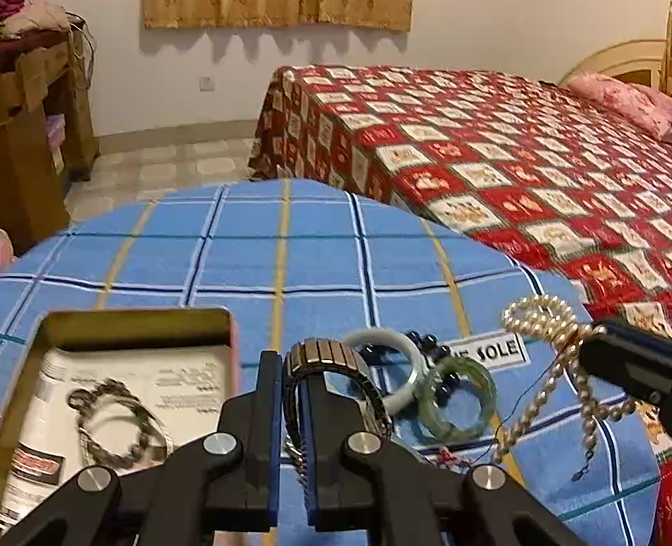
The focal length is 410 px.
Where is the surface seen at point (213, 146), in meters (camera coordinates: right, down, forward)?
(-0.675, -0.715, 2.129)

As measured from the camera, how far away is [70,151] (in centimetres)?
158.8

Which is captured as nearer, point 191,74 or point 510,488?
point 510,488

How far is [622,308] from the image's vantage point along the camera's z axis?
1.178ft

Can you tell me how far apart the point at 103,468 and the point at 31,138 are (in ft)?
4.319

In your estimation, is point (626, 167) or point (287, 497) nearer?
point (287, 497)

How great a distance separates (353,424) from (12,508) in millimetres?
226

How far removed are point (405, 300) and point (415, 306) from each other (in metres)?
0.012

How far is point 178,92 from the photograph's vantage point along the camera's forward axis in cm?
194.9

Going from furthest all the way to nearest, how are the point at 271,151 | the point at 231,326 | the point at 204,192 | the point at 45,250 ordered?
the point at 271,151, the point at 204,192, the point at 45,250, the point at 231,326

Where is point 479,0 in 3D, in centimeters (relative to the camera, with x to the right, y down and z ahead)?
(98.2, -171.0, 205.2)

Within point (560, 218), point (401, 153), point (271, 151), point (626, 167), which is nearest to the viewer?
point (560, 218)

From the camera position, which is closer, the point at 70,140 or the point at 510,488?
the point at 510,488

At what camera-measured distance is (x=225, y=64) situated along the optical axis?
194.1 centimetres

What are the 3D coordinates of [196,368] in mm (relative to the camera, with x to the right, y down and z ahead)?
(-100, 71, 277)

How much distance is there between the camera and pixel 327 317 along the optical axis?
335 millimetres

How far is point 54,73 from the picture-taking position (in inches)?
46.12

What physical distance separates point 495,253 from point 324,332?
0.682ft

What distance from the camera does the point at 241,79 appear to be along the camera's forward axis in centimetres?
203.2

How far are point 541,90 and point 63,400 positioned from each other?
6.403 ft

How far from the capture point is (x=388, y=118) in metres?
0.821

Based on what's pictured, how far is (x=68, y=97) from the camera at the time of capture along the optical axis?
4.630ft

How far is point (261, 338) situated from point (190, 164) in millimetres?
1853
